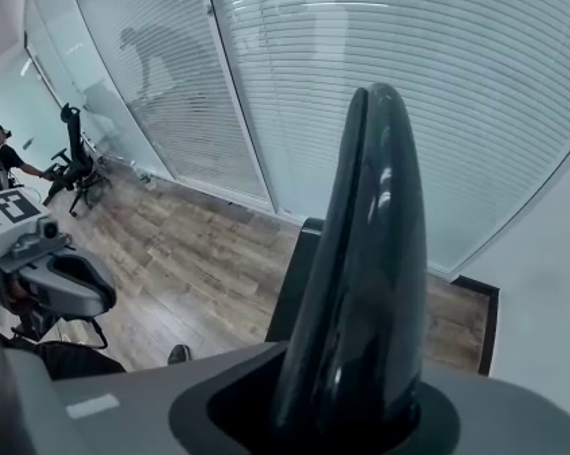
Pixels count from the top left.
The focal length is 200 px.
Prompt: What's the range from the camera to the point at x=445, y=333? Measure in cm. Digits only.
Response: 76.8

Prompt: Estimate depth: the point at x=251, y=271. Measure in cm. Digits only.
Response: 118.6

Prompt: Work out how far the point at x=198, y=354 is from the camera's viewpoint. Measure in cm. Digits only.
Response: 97.4

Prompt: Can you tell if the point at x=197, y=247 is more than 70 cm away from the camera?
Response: Yes.

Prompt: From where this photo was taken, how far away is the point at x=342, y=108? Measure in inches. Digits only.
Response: 23.7

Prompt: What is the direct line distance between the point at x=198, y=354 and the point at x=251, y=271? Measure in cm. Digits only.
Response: 55.4

